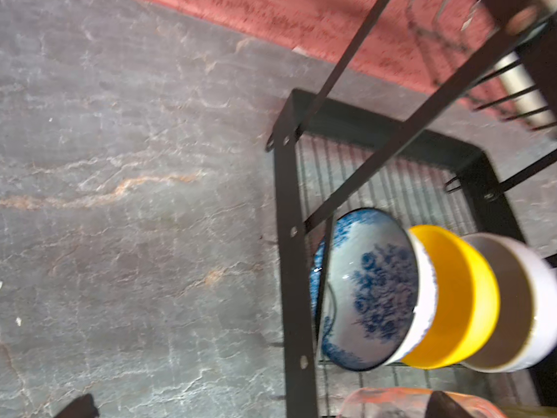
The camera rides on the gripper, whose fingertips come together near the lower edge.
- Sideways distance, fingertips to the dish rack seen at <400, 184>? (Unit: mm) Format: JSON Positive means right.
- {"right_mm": 191}
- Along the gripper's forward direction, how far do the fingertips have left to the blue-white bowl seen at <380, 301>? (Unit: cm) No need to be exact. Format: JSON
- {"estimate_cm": 17}
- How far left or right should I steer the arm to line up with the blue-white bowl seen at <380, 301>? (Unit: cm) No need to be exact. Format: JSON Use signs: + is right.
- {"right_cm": 11}
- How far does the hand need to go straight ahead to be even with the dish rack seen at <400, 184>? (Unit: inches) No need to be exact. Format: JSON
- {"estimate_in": 14}
